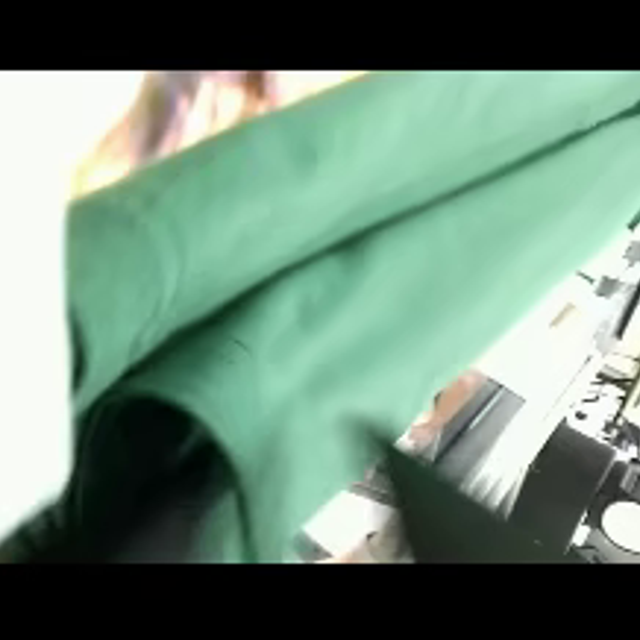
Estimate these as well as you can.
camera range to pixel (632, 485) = 74 centimetres
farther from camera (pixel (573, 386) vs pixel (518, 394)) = pixel (573, 386)
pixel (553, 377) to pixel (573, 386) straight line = 11 centimetres
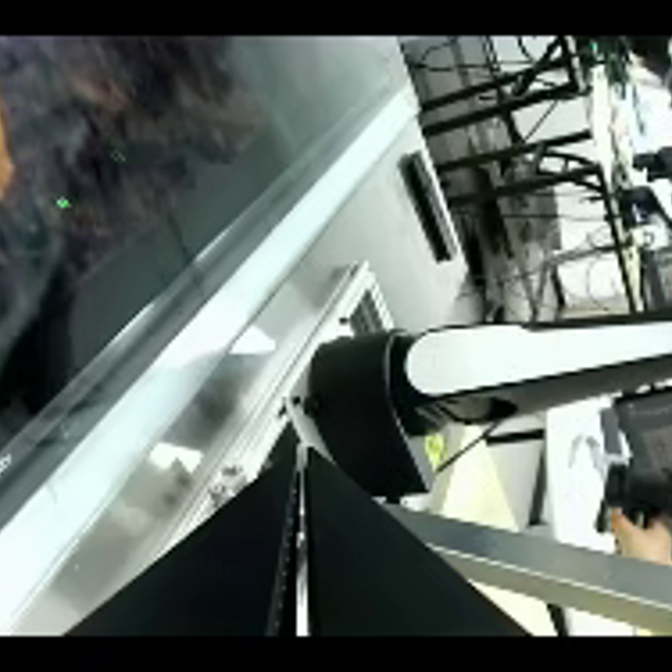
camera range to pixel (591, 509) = 162 centimetres
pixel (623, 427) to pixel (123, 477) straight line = 113 centimetres
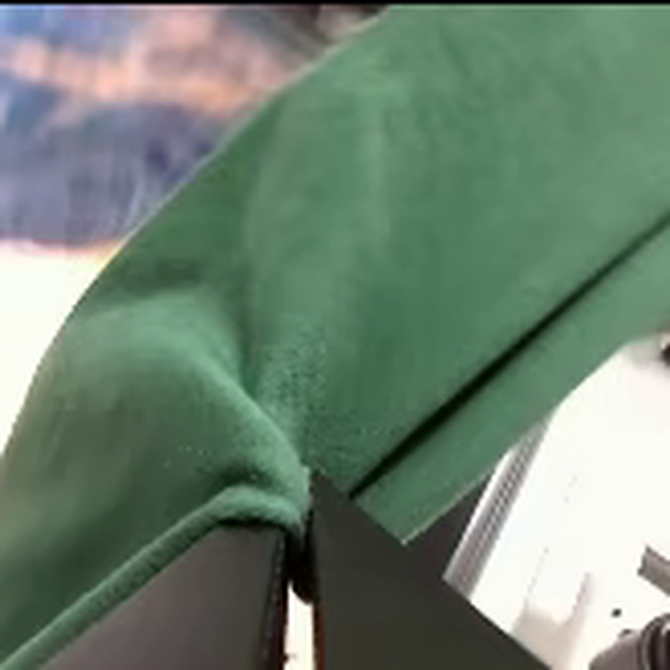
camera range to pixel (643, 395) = 96 centimetres
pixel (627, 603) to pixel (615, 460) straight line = 15 centimetres
